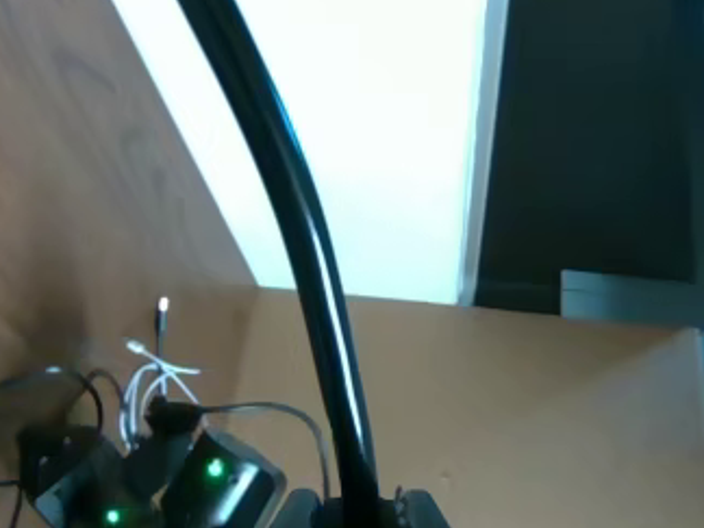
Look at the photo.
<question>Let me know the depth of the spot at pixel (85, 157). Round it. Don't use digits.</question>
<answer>sixty-eight centimetres</answer>
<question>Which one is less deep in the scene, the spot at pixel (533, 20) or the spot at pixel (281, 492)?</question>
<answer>the spot at pixel (281, 492)</answer>
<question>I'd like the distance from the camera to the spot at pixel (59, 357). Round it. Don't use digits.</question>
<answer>sixty-six centimetres</answer>
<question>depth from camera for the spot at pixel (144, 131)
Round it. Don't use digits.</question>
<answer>seventy-nine centimetres</answer>
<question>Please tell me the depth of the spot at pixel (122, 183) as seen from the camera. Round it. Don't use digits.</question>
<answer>seventy-five centimetres</answer>
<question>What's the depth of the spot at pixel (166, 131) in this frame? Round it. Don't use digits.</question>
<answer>eighty-four centimetres</answer>
